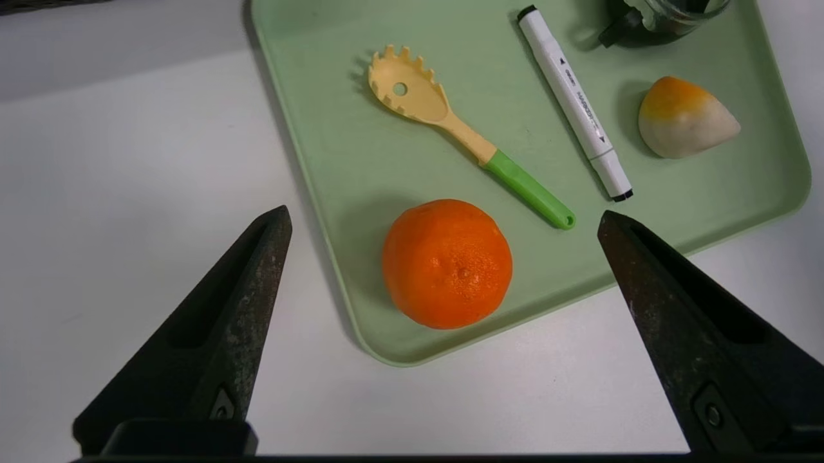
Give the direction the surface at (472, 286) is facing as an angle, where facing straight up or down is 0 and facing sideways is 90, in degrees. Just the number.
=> 14
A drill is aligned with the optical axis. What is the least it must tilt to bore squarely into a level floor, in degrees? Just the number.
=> 12
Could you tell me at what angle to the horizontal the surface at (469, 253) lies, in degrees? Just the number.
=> 13
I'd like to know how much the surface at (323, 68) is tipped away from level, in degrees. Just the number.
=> 0
